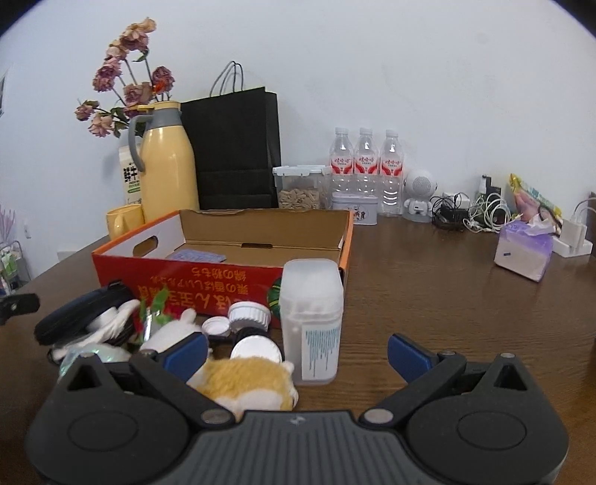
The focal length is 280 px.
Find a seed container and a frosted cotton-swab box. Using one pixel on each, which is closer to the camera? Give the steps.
Seed container: at (300, 186), depth ≈ 60.0 cm
Frosted cotton-swab box: at (311, 320), depth ≈ 17.9 cm
Depths: 17.9 < 60.0
Answer: frosted cotton-swab box
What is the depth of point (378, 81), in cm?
57.0
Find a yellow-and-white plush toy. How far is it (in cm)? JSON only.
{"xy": [247, 380], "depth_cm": 14.9}
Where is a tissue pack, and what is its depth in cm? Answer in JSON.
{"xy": [523, 250], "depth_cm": 34.5}
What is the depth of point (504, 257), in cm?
37.8
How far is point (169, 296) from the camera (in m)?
0.287
